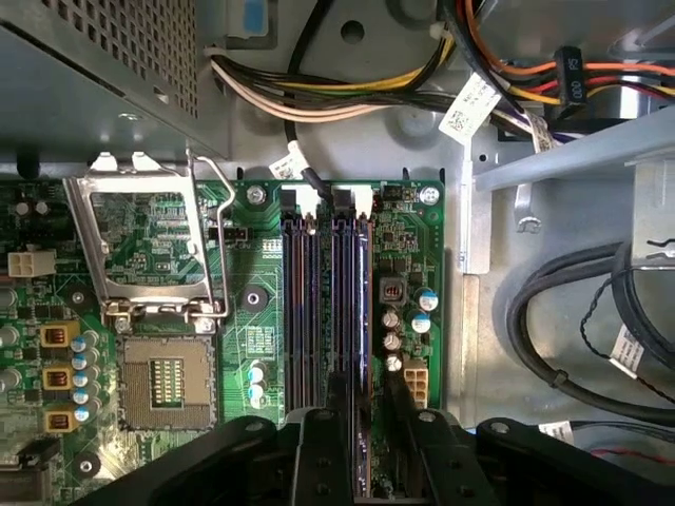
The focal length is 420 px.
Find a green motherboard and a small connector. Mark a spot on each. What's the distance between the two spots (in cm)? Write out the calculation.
Green motherboard: pixel (97, 401), depth: about 17.9 cm
Small connector: pixel (29, 264), depth: about 16.4 cm
Gap in the image plane: about 6.3 cm
Depth gap = 17.9 - 16.4 = 1.5 cm
Total distance = sqrt(gap in the image plane^2 + depth gap^2) = sqrt(6.3^2 + 1.5^2) = 6.5 cm
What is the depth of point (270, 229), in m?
0.175
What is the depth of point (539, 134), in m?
0.139
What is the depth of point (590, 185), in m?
0.187
